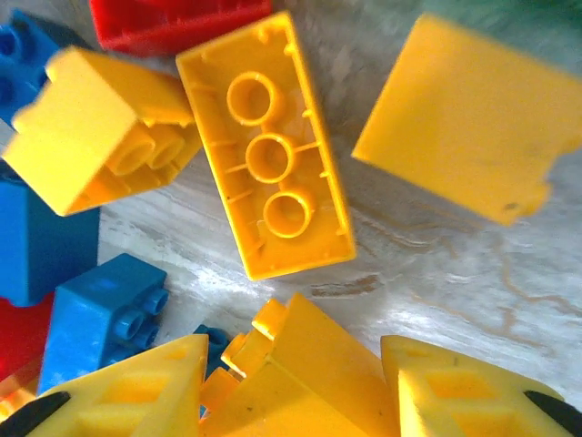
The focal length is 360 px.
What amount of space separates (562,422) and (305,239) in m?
0.065

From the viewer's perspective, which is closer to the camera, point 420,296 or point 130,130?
point 130,130

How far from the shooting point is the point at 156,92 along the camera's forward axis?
0.286 ft

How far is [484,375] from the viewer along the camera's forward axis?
0.229 feet

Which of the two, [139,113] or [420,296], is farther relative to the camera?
[420,296]

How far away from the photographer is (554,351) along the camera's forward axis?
0.113 m

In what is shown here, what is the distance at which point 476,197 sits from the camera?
0.253ft

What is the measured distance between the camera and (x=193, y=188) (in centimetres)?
12.4

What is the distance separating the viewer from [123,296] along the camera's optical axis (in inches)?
4.50

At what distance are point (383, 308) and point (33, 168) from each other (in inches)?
4.23

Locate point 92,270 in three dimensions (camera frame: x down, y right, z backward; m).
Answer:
(0.018, -0.068, -0.120)

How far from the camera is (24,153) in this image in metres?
0.080

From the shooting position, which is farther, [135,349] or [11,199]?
[135,349]

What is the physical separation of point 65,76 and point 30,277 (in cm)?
7.0

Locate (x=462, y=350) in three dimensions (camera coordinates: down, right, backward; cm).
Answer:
(4.4, 5.7, -11.9)

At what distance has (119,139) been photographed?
75mm

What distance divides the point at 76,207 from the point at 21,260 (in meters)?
0.042
